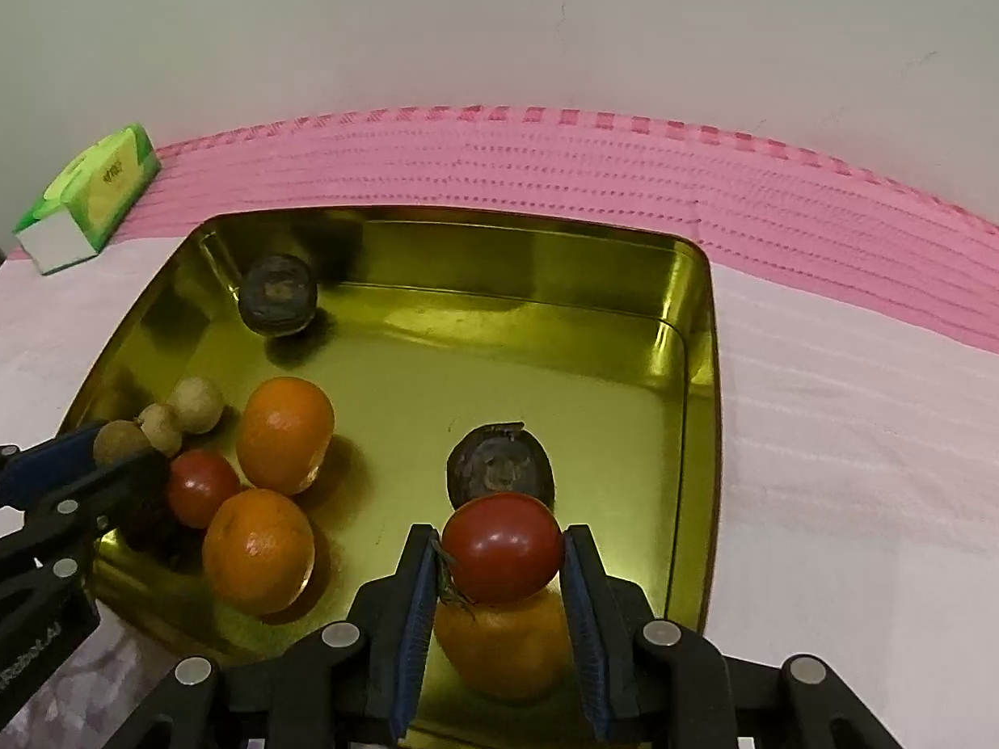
Prompt: how wide would u say the red tomato is
Give it in inches.
Response: ~1.1 inches

Prompt: Tell me the distance from the viewpoint to the red tomato. Give it in inches.
Response: ~4.2 inches

Prompt: Roughly how far is the small orange at (501, 652) from the red tomato at (501, 547) in the actual scene, in inches?
Response: ~1.4 inches

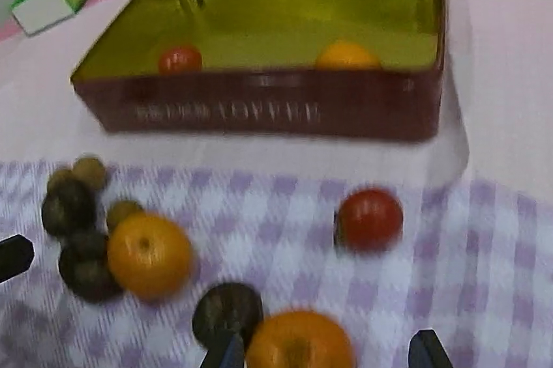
Prompt: how wide would u say the lone red fruit at (370, 219) is
Give it in inches.
Response: ~1.2 inches

Prompt: Tell me the distance from the viewpoint to the orange fruit at (300, 361). Give it in inches.
Response: ~5.4 inches

Prompt: Roughly how far is the orange fruit at (300, 361) from the lone red fruit at (370, 219) in the actual scene, in inches?
Response: ~2.6 inches

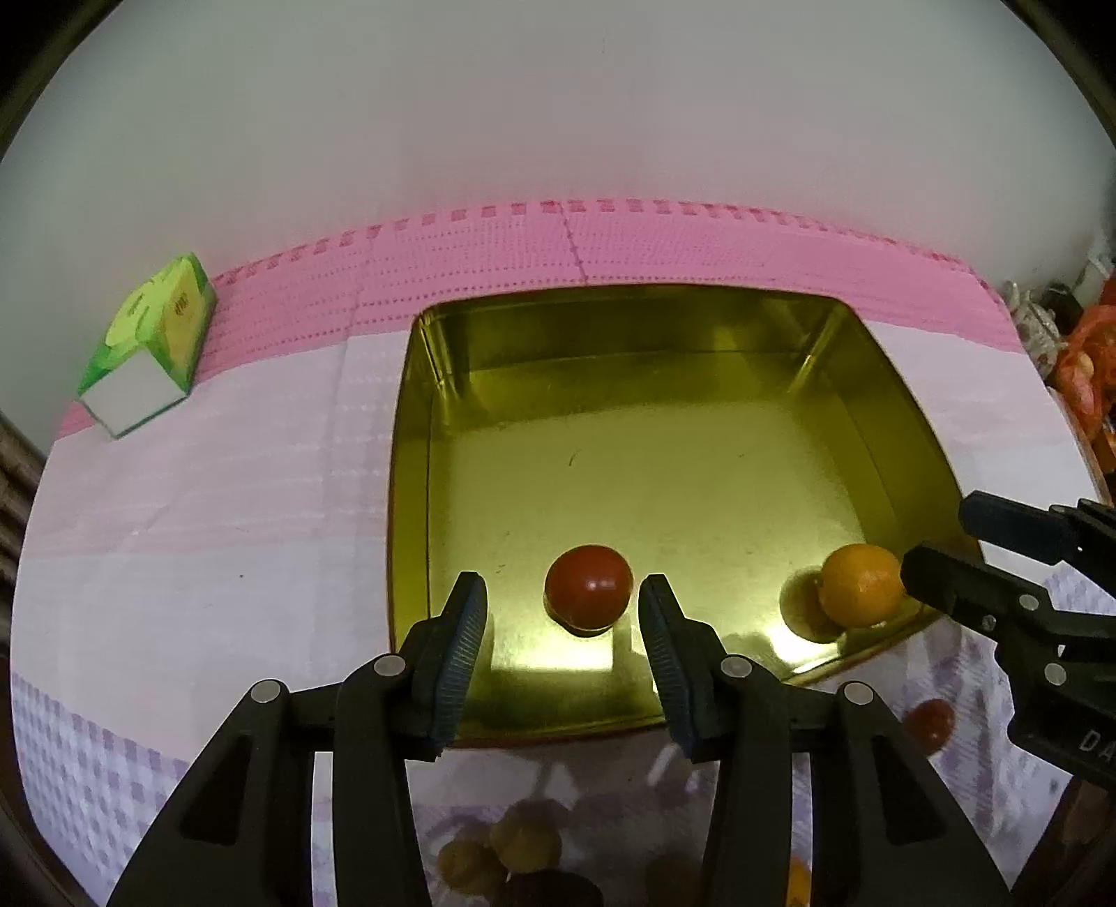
Prompt: how wide would u say the tomato is
Give it in inches.
Response: ~1.2 inches

Prompt: Tell me the distance from the viewpoint to the tomato. Give it in inches.
Response: ~5.5 inches

Prompt: Roughly how far is the tomato at (587, 585) from the tin at (411, 447) in the actual scene, in inches?
Response: ~3.3 inches

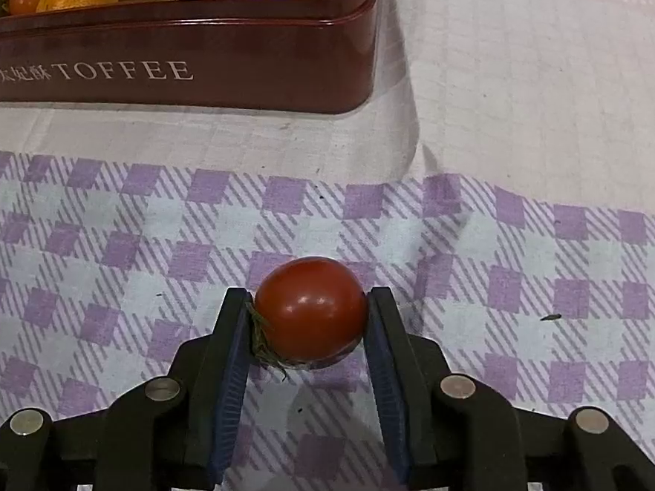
Prompt: Tell me the distance from the viewpoint to the tomato. Give it in inches.
Response: ~4.2 inches

